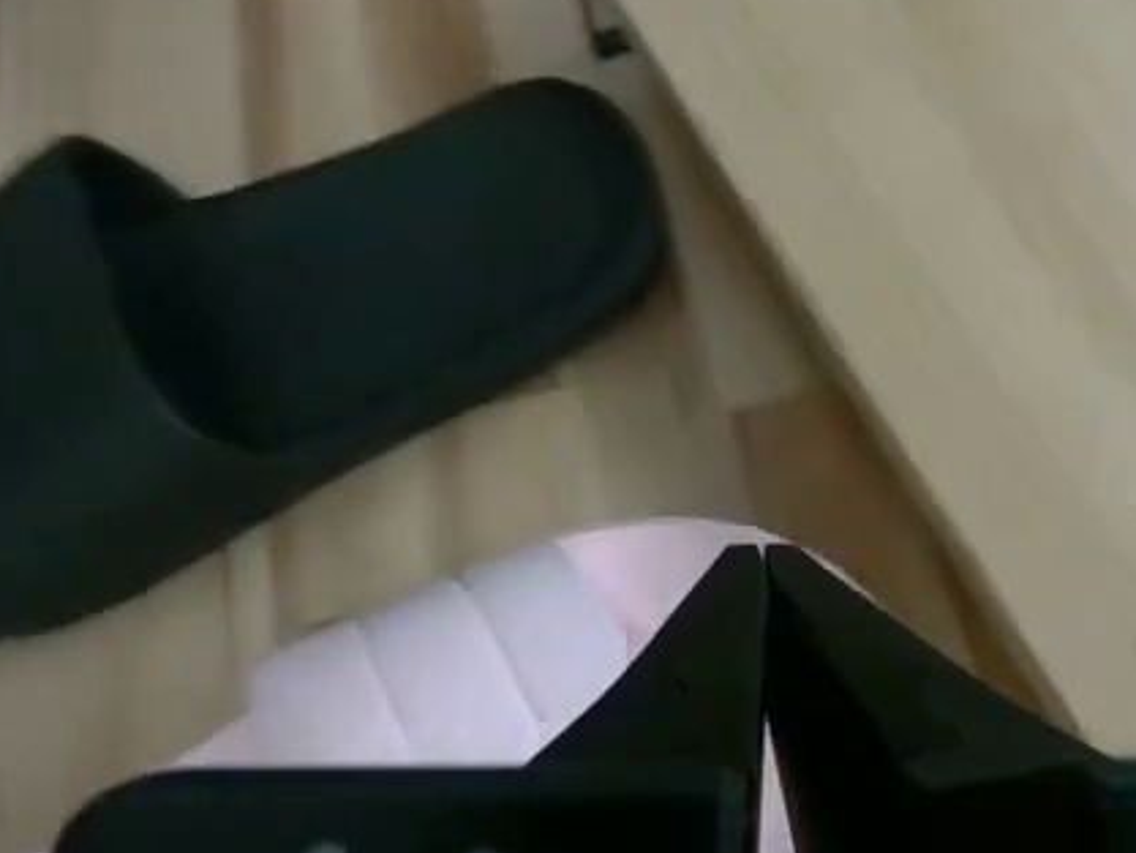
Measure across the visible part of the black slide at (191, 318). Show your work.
Actual size ≈ 10.4 cm
Endpoints: (93, 142), (292, 499)
Size in the image = √((292 − 93)² + (499 − 142)²) = 409 px
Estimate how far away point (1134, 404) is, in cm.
20.2
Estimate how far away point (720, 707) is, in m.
0.065
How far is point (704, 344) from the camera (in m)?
0.258
